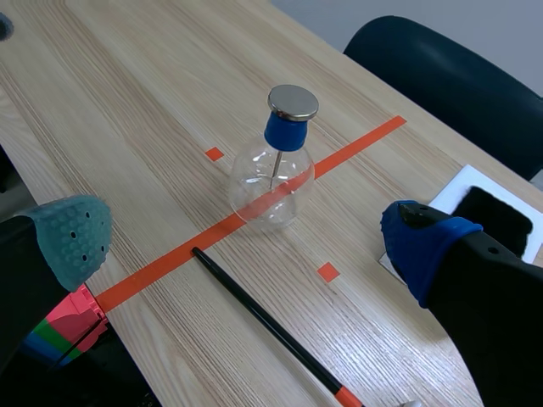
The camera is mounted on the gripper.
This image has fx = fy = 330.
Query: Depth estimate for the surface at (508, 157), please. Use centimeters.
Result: Around 57.4 cm.
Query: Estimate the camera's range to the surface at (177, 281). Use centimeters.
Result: Around 34.0 cm.
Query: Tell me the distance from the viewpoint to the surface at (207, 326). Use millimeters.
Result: Around 319 mm.
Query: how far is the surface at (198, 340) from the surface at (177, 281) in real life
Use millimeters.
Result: Around 64 mm.
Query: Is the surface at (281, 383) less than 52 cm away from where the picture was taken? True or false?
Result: True.
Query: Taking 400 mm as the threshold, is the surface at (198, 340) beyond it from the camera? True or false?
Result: False.
